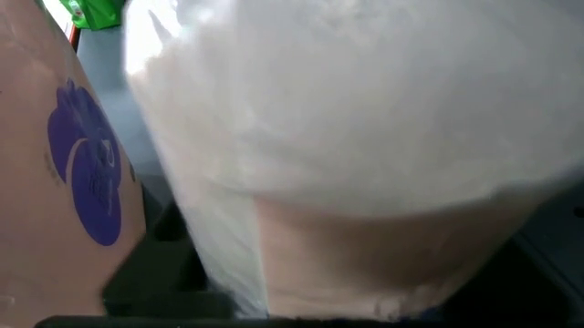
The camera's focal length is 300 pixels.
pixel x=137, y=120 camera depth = 12 inches
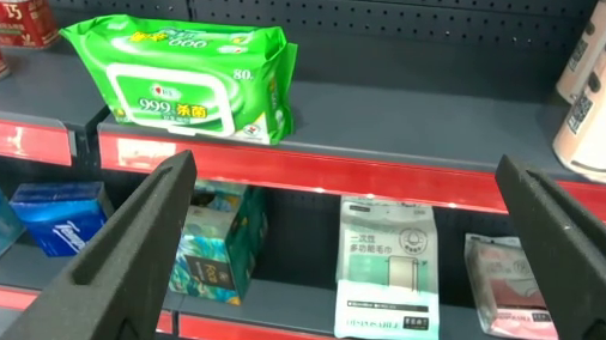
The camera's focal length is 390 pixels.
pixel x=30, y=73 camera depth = 18 inches
